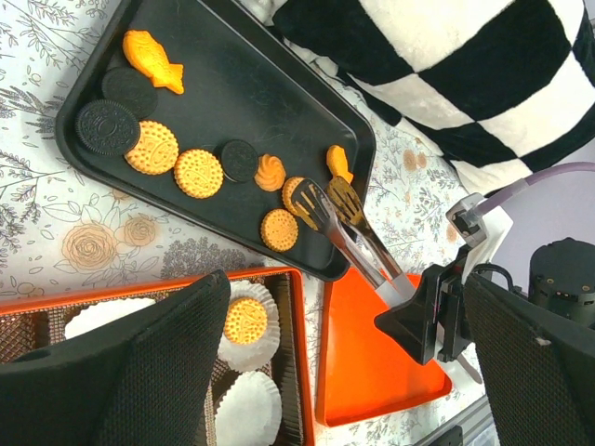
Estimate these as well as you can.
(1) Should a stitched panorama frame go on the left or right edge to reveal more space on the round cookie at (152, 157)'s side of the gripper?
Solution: left
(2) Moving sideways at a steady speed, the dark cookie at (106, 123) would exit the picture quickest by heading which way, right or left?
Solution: left
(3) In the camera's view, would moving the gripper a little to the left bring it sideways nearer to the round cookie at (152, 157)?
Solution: yes
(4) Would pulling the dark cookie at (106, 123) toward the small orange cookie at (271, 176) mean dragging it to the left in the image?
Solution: no
